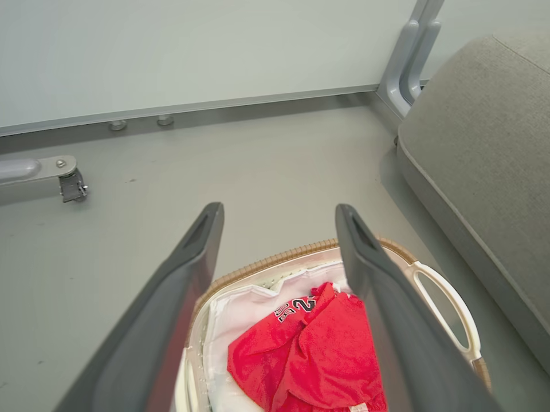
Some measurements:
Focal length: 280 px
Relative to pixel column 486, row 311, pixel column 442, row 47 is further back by twenty-five centimetres.
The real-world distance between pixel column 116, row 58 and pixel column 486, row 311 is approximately eighty-three centimetres.
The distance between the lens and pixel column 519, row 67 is thirty-seven centimetres.
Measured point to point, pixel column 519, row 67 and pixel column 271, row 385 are fifty-three centimetres apart.
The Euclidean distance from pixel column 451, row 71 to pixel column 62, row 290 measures seventy-three centimetres.
